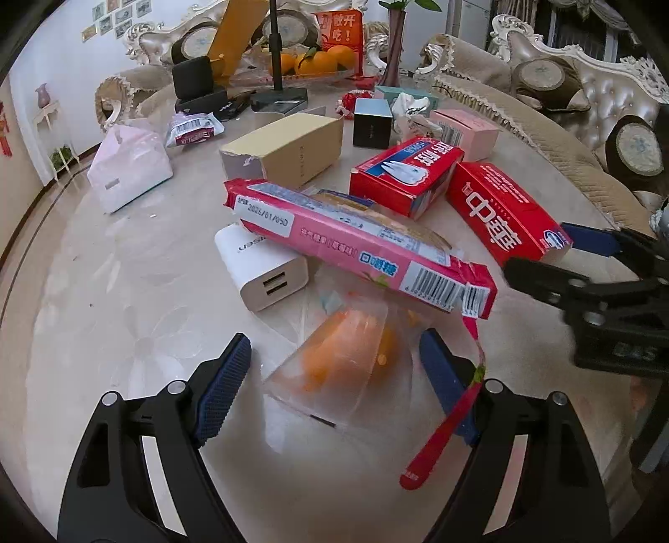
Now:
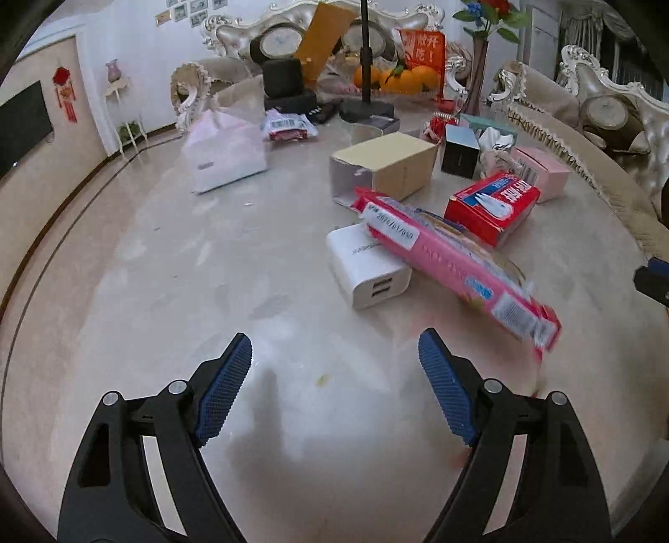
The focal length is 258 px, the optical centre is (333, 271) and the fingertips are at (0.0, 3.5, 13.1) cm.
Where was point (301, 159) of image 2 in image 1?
[208, 159]
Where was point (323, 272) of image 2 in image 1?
[224, 277]
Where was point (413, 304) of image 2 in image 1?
[318, 296]
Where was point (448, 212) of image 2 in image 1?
[352, 187]
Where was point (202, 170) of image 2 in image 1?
[109, 189]
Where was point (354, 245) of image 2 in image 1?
[240, 242]
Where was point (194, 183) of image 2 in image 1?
[104, 203]
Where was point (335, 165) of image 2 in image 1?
[225, 158]
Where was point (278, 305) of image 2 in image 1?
[181, 320]
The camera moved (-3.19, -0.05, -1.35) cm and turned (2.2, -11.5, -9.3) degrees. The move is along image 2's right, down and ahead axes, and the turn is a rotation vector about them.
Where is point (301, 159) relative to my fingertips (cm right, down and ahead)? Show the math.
In image 1: (208, 159)
Lens distortion: too large to triangulate
Depth by eye ≈ 29.0 cm
Right of the camera ≈ -4.0 cm
Down from the camera ≈ -13.6 cm
From the fingertips = (right, down, depth) - fingertips = (-4.0, -13.6, 29.0) - (0.0, 3.5, 13.1) = (-4.0, -17.1, 15.9) cm
Between the fingers? no
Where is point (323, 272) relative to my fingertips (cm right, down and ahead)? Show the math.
In image 1: (224, 277)
Lens distortion: too large to triangulate
Depth by eye ≈ 17.3 cm
Right of the camera = (x - centre x) · depth / focal length = (323 - 333) · 17.3 / 258 = -0.7 cm
Down from the camera = (y - centre y) · depth / focal length = (272 - 271) · 17.3 / 258 = 0.1 cm
From the fingertips = (right, down, depth) - fingertips = (-0.7, 0.1, 17.3) - (0.0, 3.5, 13.1) = (-0.7, -3.4, 4.2) cm
Between the fingers? no
